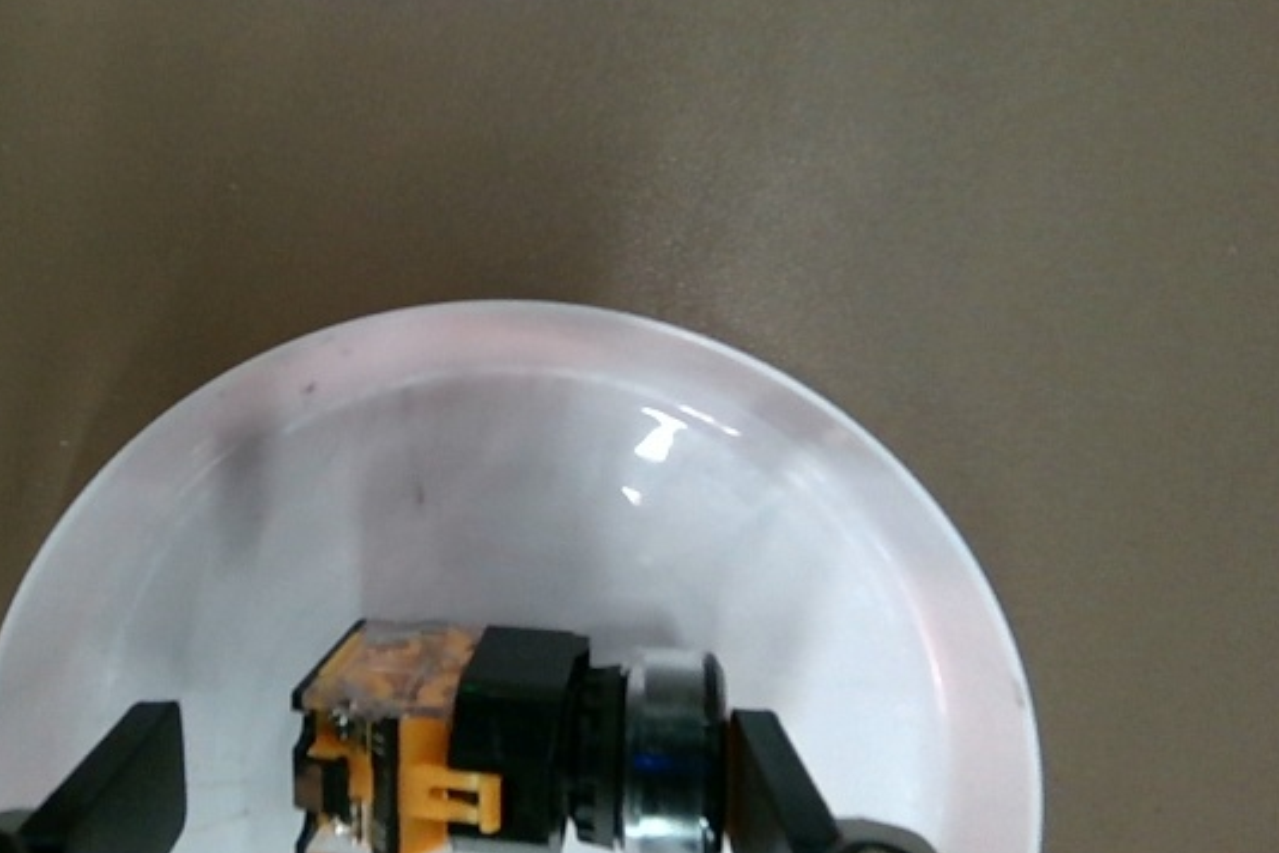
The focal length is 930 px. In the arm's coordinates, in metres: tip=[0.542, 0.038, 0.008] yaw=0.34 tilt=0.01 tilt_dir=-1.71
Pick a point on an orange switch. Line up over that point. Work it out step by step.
Orange switch: pixel (508, 753)
Spot straight below the gripper: (464, 731)
Offset right in the picture ≈ 0.008 m
Offset up in the picture ≈ 0.007 m (as if seen from straight overhead; perspective puts the point's pixel below the landing spot)
Picture right, in the arm's axes = (cos(yaw), sin(yaw)) = (cos(0.34), sin(0.34)) = (0.943, 0.333)
Picture up, in the arm's axes = (-sin(yaw), cos(yaw)) = (-0.333, 0.943)
Move = offset right · picture right + offset up · picture up = 0.008 · (0.943, 0.333) + 0.007 · (-0.333, 0.943) = (0.005, 0.009) m
New position = tip + move = (0.542, 0.038) + (0.005, 0.009) = (0.547, 0.047) m
Distance to move = √(0.005² + 0.009²) = 0.010 m
Already lined up (within 0.02 m)? 0.010 < 0.02, so yes
